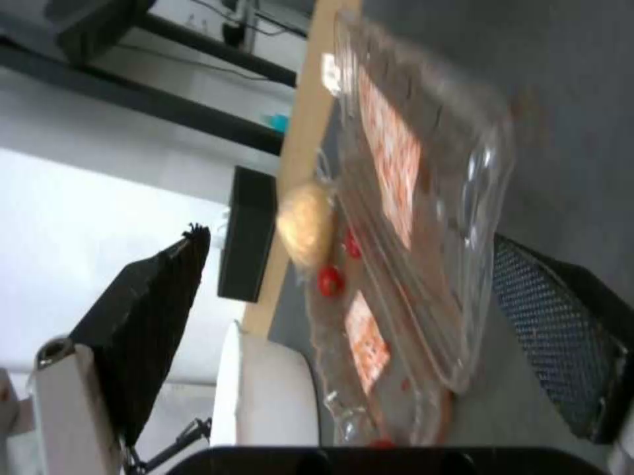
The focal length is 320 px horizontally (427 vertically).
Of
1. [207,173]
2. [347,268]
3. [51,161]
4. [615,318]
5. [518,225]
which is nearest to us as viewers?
[615,318]

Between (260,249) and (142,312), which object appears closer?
(142,312)

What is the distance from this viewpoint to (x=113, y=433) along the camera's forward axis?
73 mm

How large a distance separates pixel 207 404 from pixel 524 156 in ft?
3.581

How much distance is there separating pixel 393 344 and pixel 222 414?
33.6cm

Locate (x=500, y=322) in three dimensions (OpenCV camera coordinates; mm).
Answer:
(97, 36, 170)

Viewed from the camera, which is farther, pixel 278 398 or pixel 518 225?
pixel 278 398

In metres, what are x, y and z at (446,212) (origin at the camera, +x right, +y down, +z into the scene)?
(0.077, -0.009, 0.191)

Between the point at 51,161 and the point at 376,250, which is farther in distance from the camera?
the point at 51,161

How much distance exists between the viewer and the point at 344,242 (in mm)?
339

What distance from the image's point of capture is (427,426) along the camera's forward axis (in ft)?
0.656

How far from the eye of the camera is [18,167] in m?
0.661

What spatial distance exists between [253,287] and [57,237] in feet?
1.507

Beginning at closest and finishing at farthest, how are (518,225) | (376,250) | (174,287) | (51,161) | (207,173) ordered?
1. (174,287)
2. (518,225)
3. (376,250)
4. (51,161)
5. (207,173)

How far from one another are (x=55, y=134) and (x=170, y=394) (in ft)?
2.073

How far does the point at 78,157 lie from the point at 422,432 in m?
0.812

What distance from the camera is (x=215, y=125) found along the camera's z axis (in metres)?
0.845

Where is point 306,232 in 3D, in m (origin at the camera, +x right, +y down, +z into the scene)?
(-0.012, -0.001, 0.355)

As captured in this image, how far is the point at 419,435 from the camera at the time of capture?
205 millimetres

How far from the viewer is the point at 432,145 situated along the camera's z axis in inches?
8.04

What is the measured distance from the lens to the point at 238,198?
660 millimetres

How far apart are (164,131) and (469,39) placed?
2.825 feet

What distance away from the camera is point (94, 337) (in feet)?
0.239
